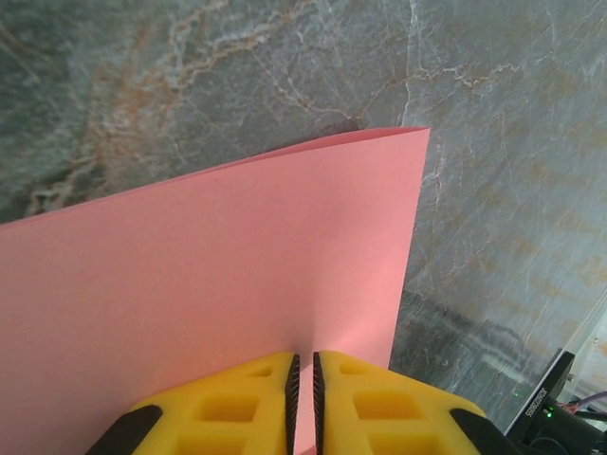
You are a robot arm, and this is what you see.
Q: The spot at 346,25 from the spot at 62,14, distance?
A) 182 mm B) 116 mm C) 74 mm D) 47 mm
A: D
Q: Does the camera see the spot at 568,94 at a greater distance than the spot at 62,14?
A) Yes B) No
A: A
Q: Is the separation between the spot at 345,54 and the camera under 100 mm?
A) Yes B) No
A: A
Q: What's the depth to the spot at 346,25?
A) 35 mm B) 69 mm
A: B
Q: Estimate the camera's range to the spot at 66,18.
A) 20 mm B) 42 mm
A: B
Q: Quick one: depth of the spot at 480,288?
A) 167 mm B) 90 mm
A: A
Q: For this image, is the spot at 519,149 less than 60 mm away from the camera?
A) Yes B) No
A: B
